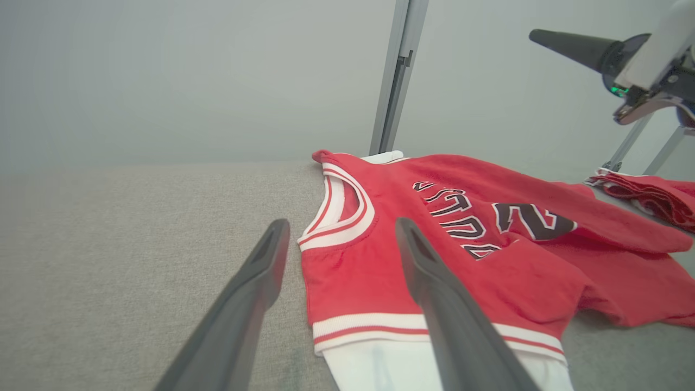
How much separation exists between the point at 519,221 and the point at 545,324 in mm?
102

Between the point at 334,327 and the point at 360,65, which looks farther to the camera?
the point at 360,65

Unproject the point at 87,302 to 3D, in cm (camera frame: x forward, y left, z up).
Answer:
(16.3, 16.4, -7.3)

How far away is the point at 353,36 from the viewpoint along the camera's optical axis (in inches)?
21.82

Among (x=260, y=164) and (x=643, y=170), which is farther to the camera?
(x=643, y=170)

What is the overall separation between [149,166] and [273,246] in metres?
0.331

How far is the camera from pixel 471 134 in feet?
2.533

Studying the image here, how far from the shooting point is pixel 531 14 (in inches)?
24.23

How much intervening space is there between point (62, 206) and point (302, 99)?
44.7cm

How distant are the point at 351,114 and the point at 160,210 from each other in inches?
18.96

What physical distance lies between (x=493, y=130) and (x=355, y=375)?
2.666 feet

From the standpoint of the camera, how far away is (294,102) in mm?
594

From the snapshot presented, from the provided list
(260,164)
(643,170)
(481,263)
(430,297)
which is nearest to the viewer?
(430,297)

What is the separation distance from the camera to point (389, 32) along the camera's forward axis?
57.0cm

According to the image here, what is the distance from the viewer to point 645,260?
0.230 metres

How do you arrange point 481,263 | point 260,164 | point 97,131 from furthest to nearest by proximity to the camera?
point 97,131
point 260,164
point 481,263

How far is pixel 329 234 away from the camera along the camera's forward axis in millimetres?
221

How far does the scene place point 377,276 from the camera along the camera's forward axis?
194 millimetres

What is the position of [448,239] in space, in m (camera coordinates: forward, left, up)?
(0.222, -0.085, -0.042)

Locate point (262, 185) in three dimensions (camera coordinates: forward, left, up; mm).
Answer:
(305, 94, 3)

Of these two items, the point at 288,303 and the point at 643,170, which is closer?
the point at 288,303

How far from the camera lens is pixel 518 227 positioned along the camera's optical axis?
0.805ft

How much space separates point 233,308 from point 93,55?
0.622m
